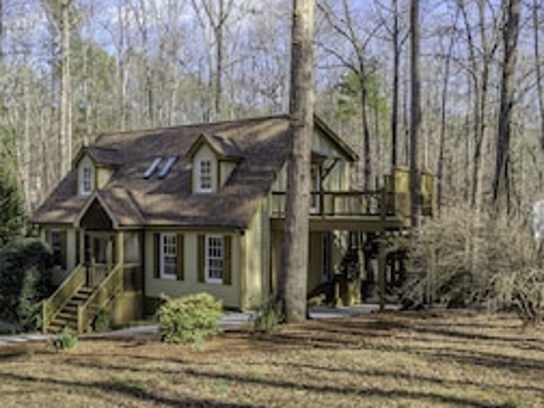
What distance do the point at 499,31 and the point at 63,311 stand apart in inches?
716

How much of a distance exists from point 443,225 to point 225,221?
6797 millimetres

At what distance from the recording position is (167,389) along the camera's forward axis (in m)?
7.03

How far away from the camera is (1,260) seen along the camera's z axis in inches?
843

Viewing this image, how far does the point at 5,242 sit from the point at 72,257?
2763 millimetres

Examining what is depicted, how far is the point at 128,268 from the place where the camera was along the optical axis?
2113 centimetres

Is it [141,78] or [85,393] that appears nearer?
[85,393]

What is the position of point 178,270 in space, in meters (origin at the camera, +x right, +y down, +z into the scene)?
(-2.93, 2.04, 20.79)

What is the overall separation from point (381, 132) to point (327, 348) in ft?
102

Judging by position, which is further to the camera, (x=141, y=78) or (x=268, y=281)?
(x=141, y=78)

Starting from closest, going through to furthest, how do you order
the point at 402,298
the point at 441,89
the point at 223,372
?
the point at 223,372 → the point at 402,298 → the point at 441,89

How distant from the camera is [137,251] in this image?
21.4 metres

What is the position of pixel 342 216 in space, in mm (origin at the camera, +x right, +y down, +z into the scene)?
(1848, 348, 19129)

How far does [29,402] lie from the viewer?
6.70 metres

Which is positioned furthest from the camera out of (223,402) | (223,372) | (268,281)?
(268,281)

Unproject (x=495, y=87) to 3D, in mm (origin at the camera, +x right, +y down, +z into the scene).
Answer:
(9982, -5315, 32264)

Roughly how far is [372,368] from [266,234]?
12.5m

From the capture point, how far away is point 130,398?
6.75 m

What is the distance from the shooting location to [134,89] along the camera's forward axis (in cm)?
3712

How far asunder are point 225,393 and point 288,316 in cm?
478

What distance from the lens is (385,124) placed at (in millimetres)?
38535

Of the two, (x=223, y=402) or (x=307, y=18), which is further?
(x=307, y=18)

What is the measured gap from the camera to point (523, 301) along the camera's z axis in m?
10.6
